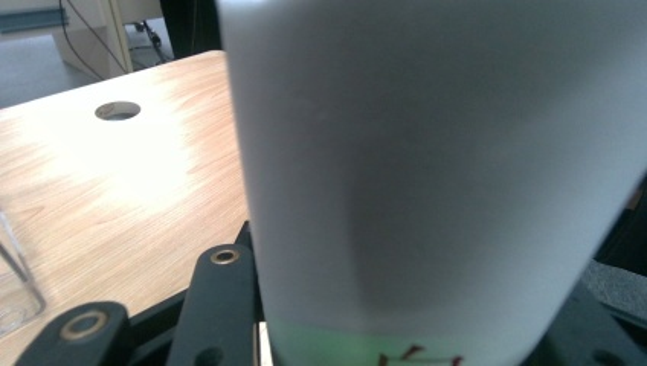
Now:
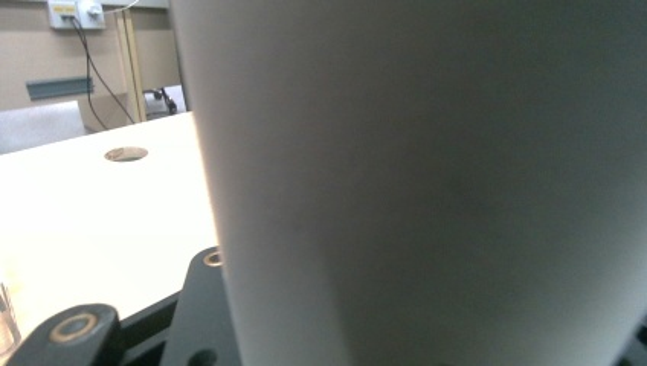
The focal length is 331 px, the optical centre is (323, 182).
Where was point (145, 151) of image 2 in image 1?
[138, 107]
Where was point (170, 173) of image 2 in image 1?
[164, 132]
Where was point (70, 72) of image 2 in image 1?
[42, 2]
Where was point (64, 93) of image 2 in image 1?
[37, 26]
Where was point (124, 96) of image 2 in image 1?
[103, 30]
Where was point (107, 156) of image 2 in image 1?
[98, 112]
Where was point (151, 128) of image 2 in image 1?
[142, 80]
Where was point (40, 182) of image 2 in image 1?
[34, 143]
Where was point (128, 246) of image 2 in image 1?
[132, 212]
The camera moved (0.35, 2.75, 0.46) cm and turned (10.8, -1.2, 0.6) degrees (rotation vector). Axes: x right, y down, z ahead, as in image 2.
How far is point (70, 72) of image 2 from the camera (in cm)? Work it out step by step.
In image 1: (42, 2)
Lens distortion: small
With the camera's turn undone = (42, 2) rotated by (-10.8, 1.2, -0.6) degrees = (73, 81)
Shift in y = 81 - 72 = 9 px, too small to triangulate
Estimated depth ≈ 124.5 cm
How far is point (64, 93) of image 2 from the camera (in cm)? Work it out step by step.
In image 1: (37, 26)
Lens distortion: small
With the camera's turn undone = (37, 26) rotated by (-10.8, 1.2, -0.6) degrees = (66, 101)
Shift in y = 101 - 93 = 8 px, too small to triangulate
Estimated depth ≈ 126.0 cm
